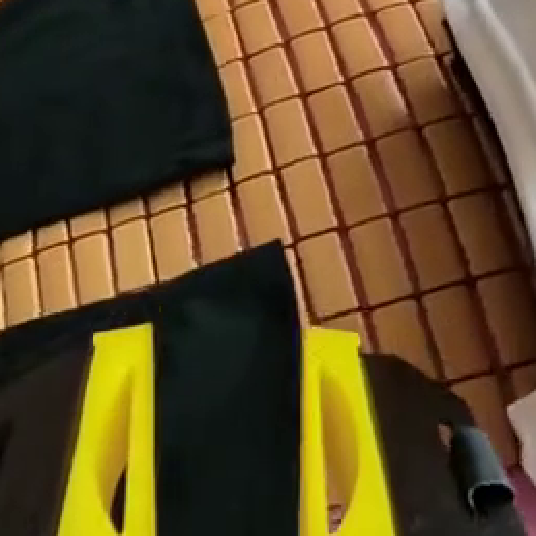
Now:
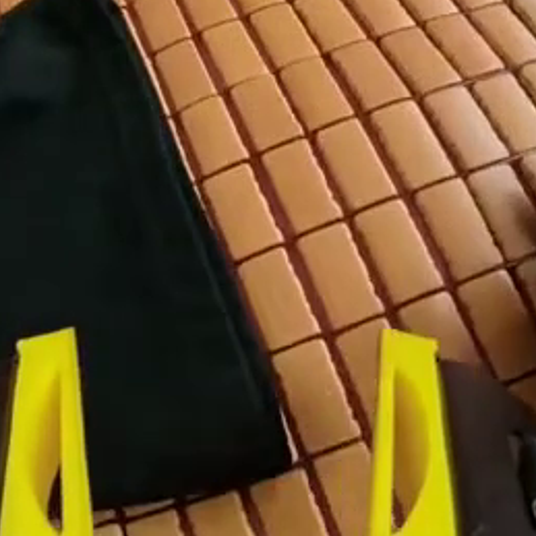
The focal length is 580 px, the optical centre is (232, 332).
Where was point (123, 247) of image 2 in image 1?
[176, 50]
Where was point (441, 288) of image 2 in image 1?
[386, 69]
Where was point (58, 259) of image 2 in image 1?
[132, 60]
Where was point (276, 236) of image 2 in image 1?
[277, 41]
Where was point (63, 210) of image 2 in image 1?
[139, 31]
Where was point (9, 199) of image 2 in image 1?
[104, 27]
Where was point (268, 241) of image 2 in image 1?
[272, 43]
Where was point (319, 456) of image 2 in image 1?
[287, 169]
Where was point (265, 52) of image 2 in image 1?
out of view
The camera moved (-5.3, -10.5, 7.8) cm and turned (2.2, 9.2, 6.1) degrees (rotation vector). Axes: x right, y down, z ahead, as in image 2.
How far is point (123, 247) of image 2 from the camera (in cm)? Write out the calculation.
In image 1: (176, 50)
Lens distortion: too large to triangulate
Depth by eye: about 21.5 cm
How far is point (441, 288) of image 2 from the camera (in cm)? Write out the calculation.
In image 1: (386, 69)
Lens distortion: too large to triangulate
Depth by eye: about 18.9 cm
